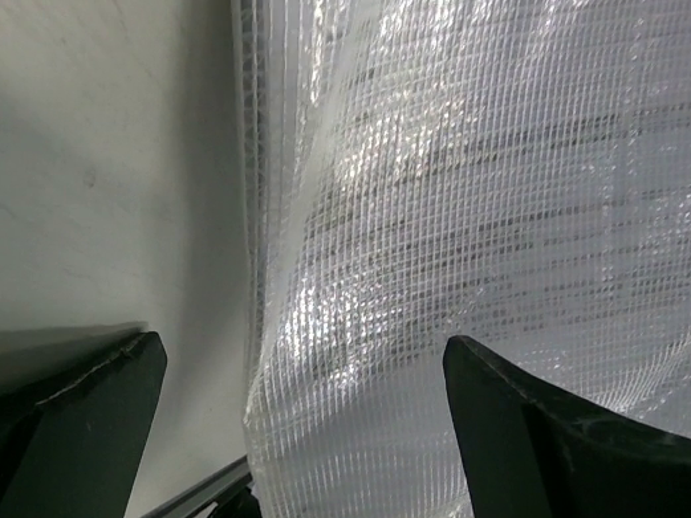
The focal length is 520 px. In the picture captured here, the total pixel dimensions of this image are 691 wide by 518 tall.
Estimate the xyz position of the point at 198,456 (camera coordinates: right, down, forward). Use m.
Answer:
(-0.088, 0.118, 0.300)

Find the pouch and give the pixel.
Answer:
(475,228)

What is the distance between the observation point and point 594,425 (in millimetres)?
81

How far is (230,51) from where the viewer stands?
0.102m

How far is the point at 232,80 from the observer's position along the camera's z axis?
0.108 meters

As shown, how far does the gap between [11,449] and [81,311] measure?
0.035 metres

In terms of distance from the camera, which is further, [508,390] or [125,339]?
[125,339]

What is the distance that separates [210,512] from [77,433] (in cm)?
46.0

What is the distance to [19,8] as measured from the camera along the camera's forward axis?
6.0 cm

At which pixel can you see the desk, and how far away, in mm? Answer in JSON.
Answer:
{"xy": [65, 162], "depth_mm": 79}

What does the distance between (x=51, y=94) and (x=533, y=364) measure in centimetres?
18.8

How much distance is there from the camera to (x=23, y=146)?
7.1 cm

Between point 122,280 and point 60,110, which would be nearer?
point 60,110

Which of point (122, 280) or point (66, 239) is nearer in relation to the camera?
point (66, 239)

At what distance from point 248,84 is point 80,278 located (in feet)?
0.170

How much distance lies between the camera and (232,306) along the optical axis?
19.8cm

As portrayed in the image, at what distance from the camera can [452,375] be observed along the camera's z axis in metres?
0.141

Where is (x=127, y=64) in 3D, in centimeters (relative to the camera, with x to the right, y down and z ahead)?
(-3.4, -3.0, 8.0)

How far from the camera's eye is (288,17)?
4.12 inches
